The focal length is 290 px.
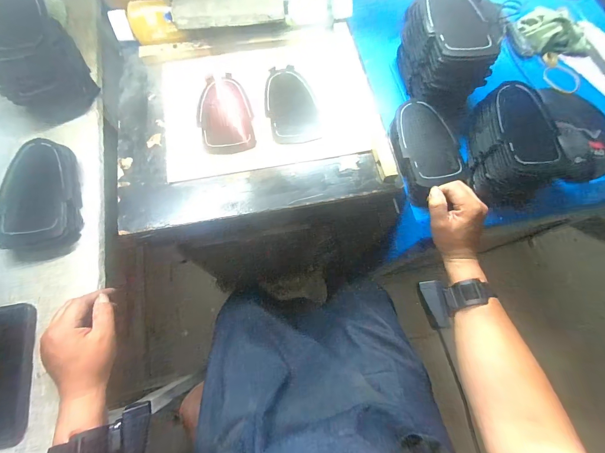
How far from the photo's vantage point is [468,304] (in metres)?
0.415

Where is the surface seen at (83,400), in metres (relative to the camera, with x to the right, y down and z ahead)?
(-0.255, 0.202, 0.341)

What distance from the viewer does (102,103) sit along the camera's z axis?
556 millimetres

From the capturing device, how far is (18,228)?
429 mm

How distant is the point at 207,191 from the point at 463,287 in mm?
407

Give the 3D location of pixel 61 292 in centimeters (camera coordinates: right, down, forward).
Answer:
(-36.1, 9.8, 43.7)

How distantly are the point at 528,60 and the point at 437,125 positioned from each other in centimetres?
29.7

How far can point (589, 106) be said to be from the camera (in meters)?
0.570

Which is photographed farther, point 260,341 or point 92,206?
point 260,341

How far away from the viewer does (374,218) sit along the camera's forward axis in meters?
0.679

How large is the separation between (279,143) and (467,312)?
0.383 m

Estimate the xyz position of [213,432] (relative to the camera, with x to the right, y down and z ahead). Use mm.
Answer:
(-144, 335, 480)

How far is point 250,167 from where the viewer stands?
1.557 feet

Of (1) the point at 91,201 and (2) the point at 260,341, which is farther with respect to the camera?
(2) the point at 260,341

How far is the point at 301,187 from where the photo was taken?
0.472m

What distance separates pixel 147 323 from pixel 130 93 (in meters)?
0.826

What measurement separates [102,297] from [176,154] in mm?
238

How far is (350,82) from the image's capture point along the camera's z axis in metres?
0.531

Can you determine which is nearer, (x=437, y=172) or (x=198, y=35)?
(x=437, y=172)

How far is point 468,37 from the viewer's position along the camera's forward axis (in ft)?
1.563

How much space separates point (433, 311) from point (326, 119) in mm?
356
